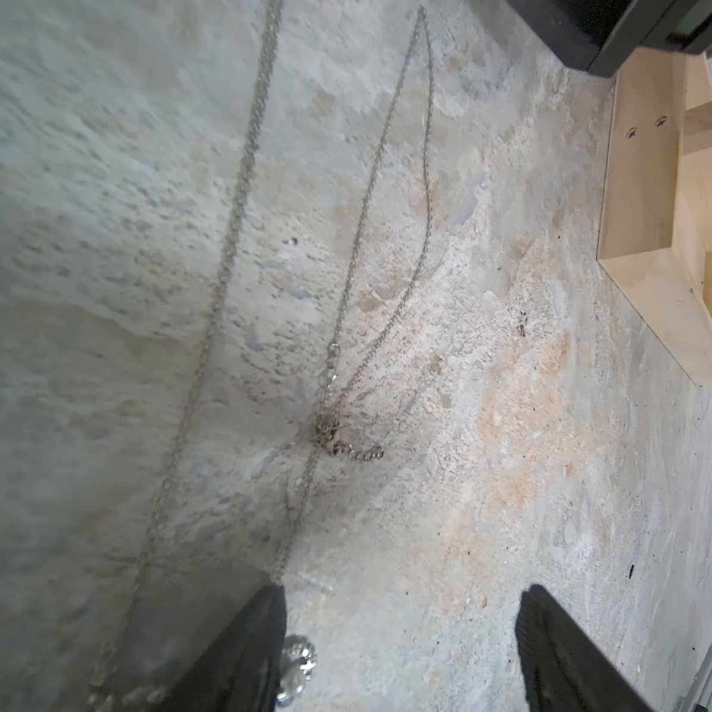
gripper move toward the sparkling bead at column 293, row 675:
Left: 27 millimetres, then down: 22 millimetres, then back: 4 millimetres.
finger-to-pale wooden jewelry display stand at column 661, row 245 gap:
222 millimetres.
